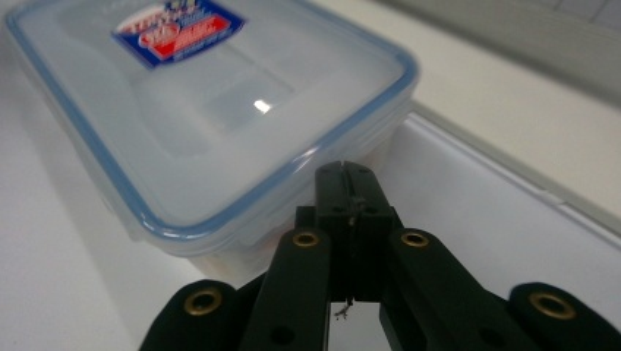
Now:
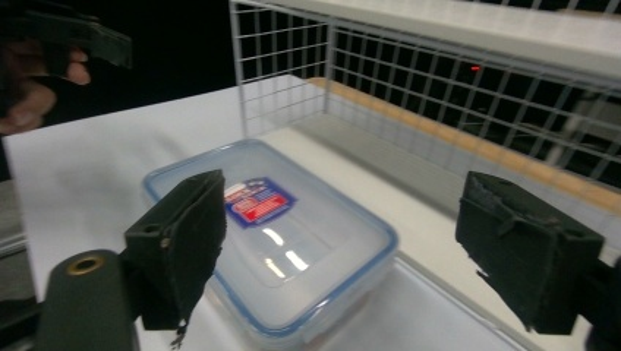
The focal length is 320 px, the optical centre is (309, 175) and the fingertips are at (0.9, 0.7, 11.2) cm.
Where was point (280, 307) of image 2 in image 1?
[199, 190]
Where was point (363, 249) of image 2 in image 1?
[354, 88]
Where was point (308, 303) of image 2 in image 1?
[247, 180]
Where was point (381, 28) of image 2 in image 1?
out of view
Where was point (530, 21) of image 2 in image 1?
out of view
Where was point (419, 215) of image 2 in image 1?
[450, 54]
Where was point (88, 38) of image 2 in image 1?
out of view
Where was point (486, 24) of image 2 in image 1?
out of view
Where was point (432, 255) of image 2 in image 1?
[468, 107]
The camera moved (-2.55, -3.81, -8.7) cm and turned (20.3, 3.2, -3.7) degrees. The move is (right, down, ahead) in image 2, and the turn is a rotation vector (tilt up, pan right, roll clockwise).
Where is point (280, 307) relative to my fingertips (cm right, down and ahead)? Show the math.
In image 1: (199, 190)
Lens distortion: small
Corrected for the turn = (199, 190) rotated by (-20.3, -3.2, 3.7) degrees = (164, 304)
Parallax in x = 164 - 280 = -116 px
Pixels from centre = 164 - 309 = -145 px
Depth = (focal length · move right - pixels from centre · move ahead) / parallax = (320 · (-2.55) - (-145) · (-8.7)) / (-116) = (-816 - 1261.5) / (-116) = -2077.5 / (-116) = 17.9 cm
Right of the camera = (x - centre x) · depth / focal length = (280 - 309) · 17.9 / 320 = -1.6 cm
Down from the camera = (y - centre y) · depth / focal length = (307 - 175) · 17.9 / 320 = 7.4 cm
From the fingertips = (right, down, depth) - fingertips = (-1.6, 7.4, 17.9) - (0.9, 0.7, 11.2) = (-2.5, 6.7, 6.7) cm
Between the fingers? no
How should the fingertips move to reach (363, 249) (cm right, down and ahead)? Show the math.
In image 1: (354, 88)
Lens distortion: small
Corrected for the turn = (354, 88) rotated by (-20.3, -3.2, 3.7) degrees = (336, 206)
Parallax in y = 206 - 249 = -43 px
Pixels from centre = 206 - 175 = 31 px
Depth = (focal length · move down - pixels from centre · move ahead) / parallax = (320 · (-3.81) - 31 · (-8.7)) / (-43) = (-1219.2 - (-269.7)) / (-43) = -949.5 / (-43) = 22.1 cm
Right of the camera = (x - centre x) · depth / focal length = (363 - 309) · 22.1 / 320 = 3.7 cm
Down from the camera = (y - centre y) · depth / focal length = (249 - 175) · 22.1 / 320 = 5.1 cm
From the fingertips = (right, down, depth) - fingertips = (3.7, 5.1, 22.1) - (0.9, 0.7, 11.2) = (2.8, 4.4, 10.9) cm
Between the fingers? no
